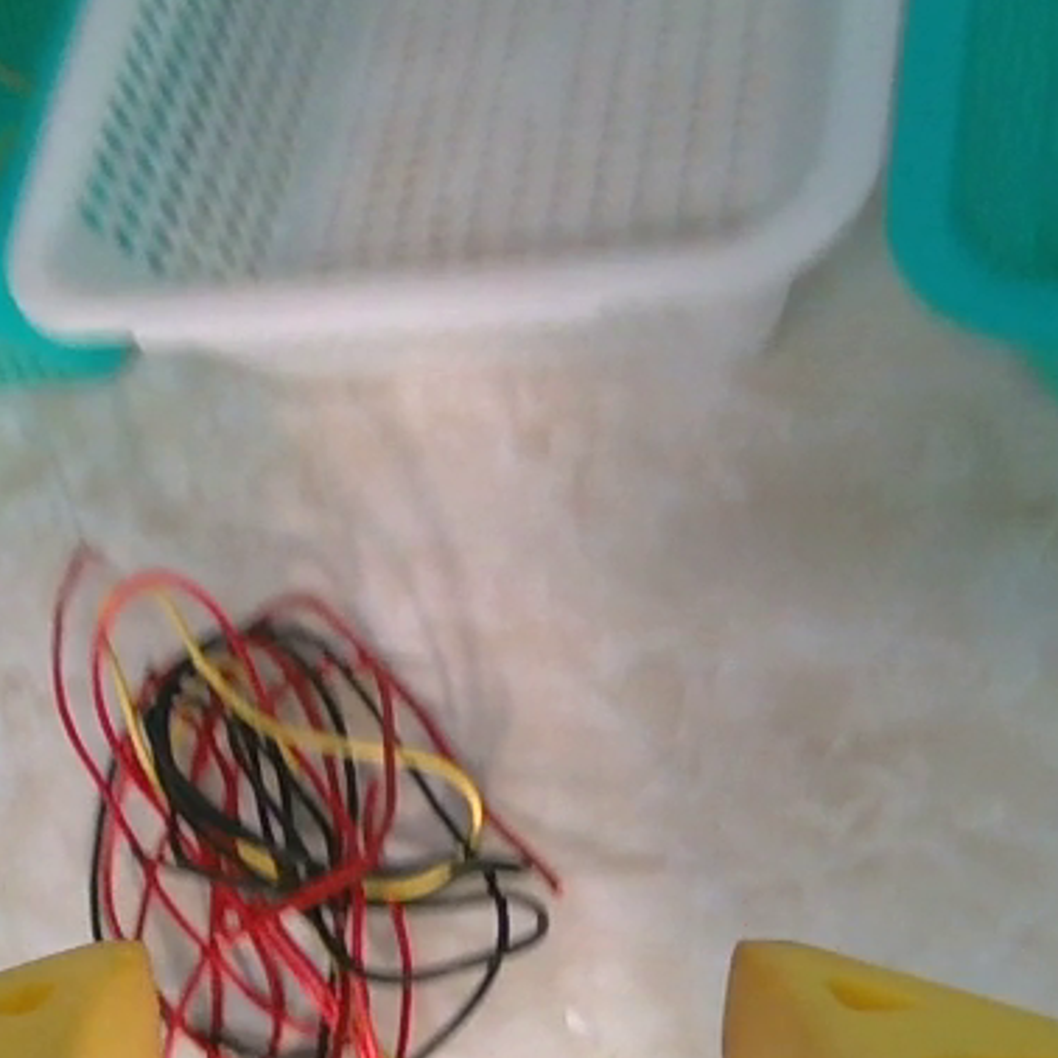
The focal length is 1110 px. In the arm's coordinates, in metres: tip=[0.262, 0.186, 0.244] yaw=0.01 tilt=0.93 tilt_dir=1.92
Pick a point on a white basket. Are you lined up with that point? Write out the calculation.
White basket: pixel (373, 118)
Spot straight below the gripper: (794, 1032)
Offset right in the image: about -0.118 m
Offset up in the image: about 0.346 m
Image right, in the arm's axes = (cos(yaw), sin(yaw)) = (cos(0.01), sin(0.01)) = (1.000, 0.010)
Image up, in the arm's axes = (-sin(yaw), cos(yaw)) = (-0.010, 1.000)
Move = offset right * image right + offset up * image up = -0.118 * (1.000, 0.010) + 0.346 * (-0.010, 1.000) = (-0.121, 0.345) m
Goal = tip + move = (0.262, 0.186) + (-0.121, 0.345) = (0.141, 0.531) m
Length of the move = sqrt((-0.121)^2 + 0.345^2) = 0.366 m
Lined up (within 0.02 m)? 0.366 >= 0.02, so no
